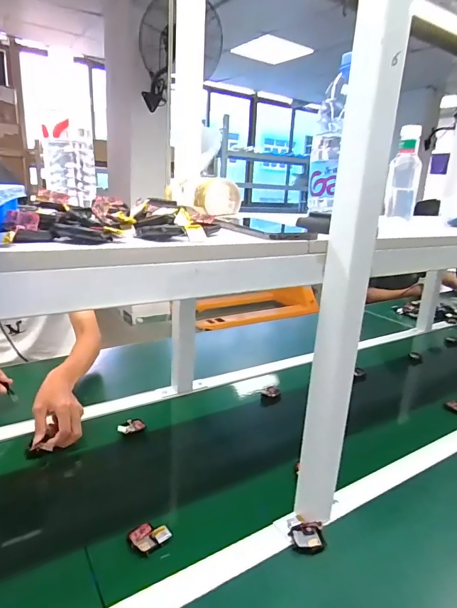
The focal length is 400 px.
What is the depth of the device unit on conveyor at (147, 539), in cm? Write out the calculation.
Endpoints: (132, 548), (166, 525)
Actual size ≈ 5.7 cm
Size in pixels = √((166 - 132)² + (548 - 525)²) = 41 px
Depth = focal length · actual size / size in pixels = 400 · 5.7 / 41 = 55.6 cm
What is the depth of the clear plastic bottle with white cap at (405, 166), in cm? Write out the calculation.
Endpoints: (413, 124), (397, 217)
Actual size ≈ 21.3 cm
Size in pixels = √((413 - 397)² + (217 - 124)²) = 94 px
Depth = focal length · actual size / size in pixels = 400 · 21.3 / 94 = 90.6 cm
